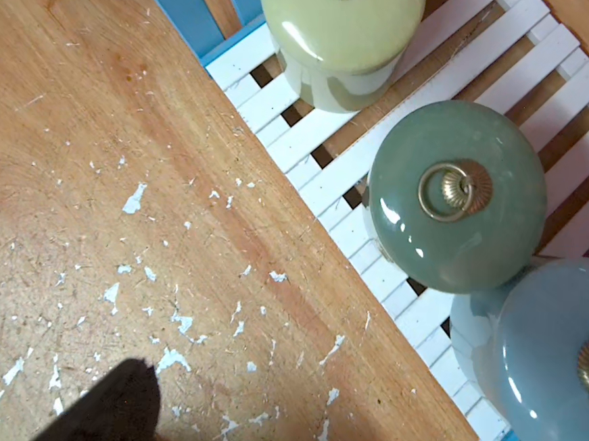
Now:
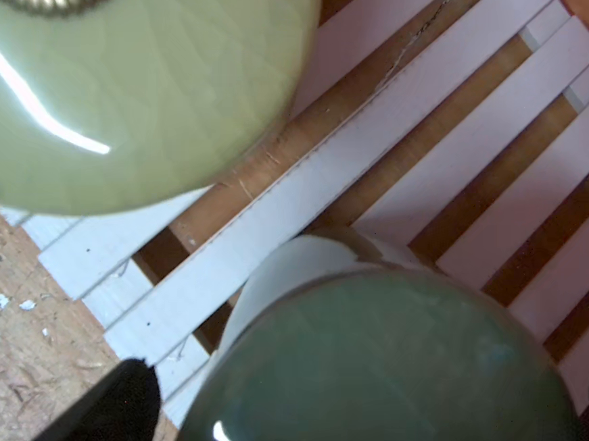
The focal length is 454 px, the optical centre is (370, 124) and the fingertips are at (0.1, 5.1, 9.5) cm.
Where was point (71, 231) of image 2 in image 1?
[281, 137]
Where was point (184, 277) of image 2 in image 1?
[338, 164]
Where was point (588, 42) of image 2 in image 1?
[571, 39]
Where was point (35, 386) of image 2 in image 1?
[254, 229]
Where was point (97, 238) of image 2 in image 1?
[293, 141]
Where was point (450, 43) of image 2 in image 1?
[483, 40]
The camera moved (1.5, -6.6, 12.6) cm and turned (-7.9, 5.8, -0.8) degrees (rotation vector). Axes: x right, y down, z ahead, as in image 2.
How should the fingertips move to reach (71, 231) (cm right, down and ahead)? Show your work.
Same point in image 1: (281, 137)
Lens distortion: small
Without the rotation = (281, 137) rotated by (7.9, -5.8, 0.8) degrees = (232, 72)
Shift in x = 232 - 71 = 161 px
Pixels from centre = 232 - 370 = -138 px
Depth = (focal length * move right - pixels from centre * move ahead) / shift = (454 * 1.5 - (-138) * 12.6) / 161 = (681 - (-1738.8)) / 161 = 2419.8 / 161 = 15.0 cm
Right of the camera ≈ -9.9 cm
Down from the camera ≈ 3.3 cm
Offset = (right, down, depth) - fingertips = (-9.9, 3.3, 15.0) - (0.1, 5.1, 9.5) = (-10.0, -1.8, 5.5) cm
Between the fingers? no
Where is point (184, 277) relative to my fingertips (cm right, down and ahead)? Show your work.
Same point in image 1: (338, 164)
Lens distortion: small
Without the rotation = (338, 164) rotated by (7.9, -5.8, 0.8) degrees = (291, 101)
Shift in y = 101 - 277 = -176 px
Pixels from centre = 101 - 124 = -23 px
Depth = (focal length * move down - pixels from centre * move ahead) / shift = (454 * (-6.6) - (-23) * 12.6) / (-176) = (-2996.4 - (-289.8)) / (-176) = -2706.6 / (-176) = 15.4 cm
Right of the camera ≈ -6.3 cm
Down from the camera ≈ 4.9 cm
Offset = (right, down, depth) - fingertips = (-6.3, 4.9, 15.4) - (0.1, 5.1, 9.5) = (-6.4, -0.2, 5.9) cm
Between the fingers? no
